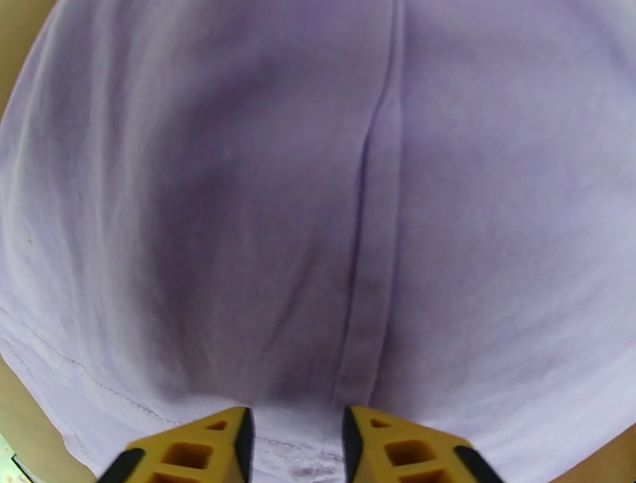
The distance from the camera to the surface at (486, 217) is 2.8 in.
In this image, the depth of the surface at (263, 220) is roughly 3.2 in.
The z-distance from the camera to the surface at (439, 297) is 3.1 in.
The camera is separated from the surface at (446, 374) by 3.4 in.
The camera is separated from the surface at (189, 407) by 4.2 in.
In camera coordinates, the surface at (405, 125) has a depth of 2.7 in.
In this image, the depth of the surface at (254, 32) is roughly 2.6 in.
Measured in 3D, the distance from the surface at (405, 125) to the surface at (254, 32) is 1.7 in.
